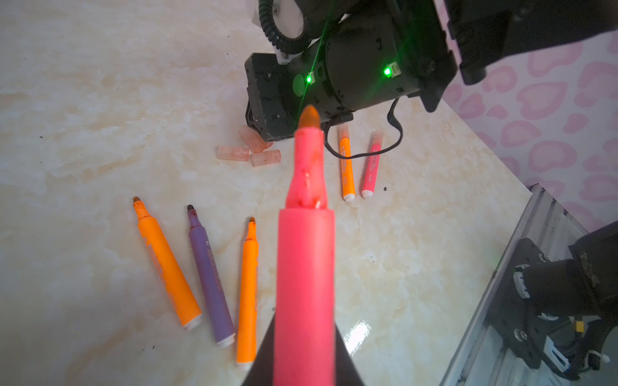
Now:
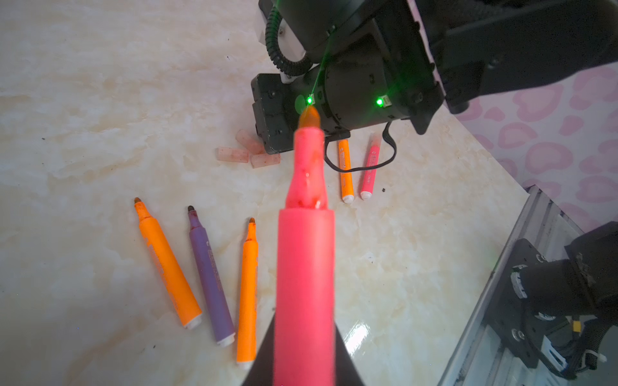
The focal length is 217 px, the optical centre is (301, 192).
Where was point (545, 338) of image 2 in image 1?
[547, 338]
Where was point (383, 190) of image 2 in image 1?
[385, 189]
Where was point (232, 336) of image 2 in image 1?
[232, 336]
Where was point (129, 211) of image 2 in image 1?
[128, 210]
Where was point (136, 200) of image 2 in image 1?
[135, 199]
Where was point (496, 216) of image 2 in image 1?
[499, 215]
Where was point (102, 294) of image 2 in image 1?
[101, 294]
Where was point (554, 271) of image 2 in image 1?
[557, 271]
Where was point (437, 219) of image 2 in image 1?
[439, 218]
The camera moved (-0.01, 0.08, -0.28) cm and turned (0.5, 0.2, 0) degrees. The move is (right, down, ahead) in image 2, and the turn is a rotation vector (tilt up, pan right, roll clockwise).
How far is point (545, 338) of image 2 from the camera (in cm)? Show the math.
In image 1: (547, 338)
Lens distortion: small, but non-square pixels can throw off triangulation
Depth by eye ~ 29.2 cm
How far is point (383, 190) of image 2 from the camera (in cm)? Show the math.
In image 1: (385, 189)
Lens distortion: small
Corrected for the turn = (385, 189) rotated by (-0.5, -0.2, 0) degrees = (384, 191)
Disparity in x = 384 - 383 = 1 px, too small to triangulate
Depth by eye ~ 33.2 cm
